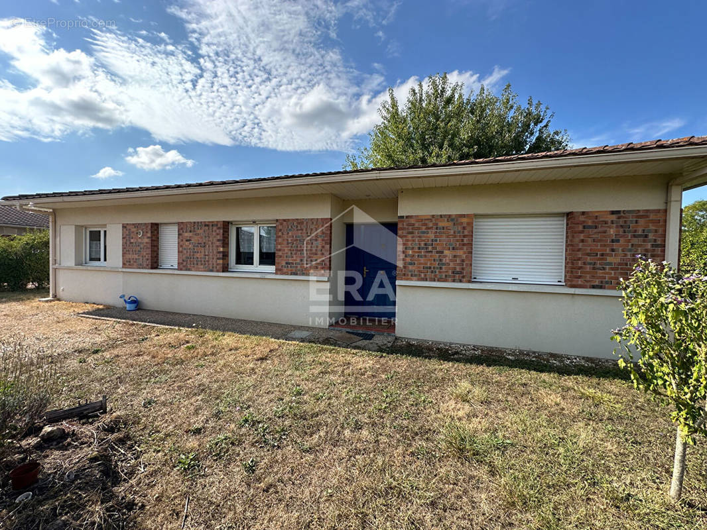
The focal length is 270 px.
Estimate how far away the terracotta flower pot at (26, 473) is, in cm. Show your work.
Opposite edges: (9, 474), (38, 474)
True size ≈ 19.8 cm
Apparent size = 38 - 9 = 29 px
Distance from the camera = focal length · true size / apparent size = 270 · 19.8 / 29 = 184.3 cm
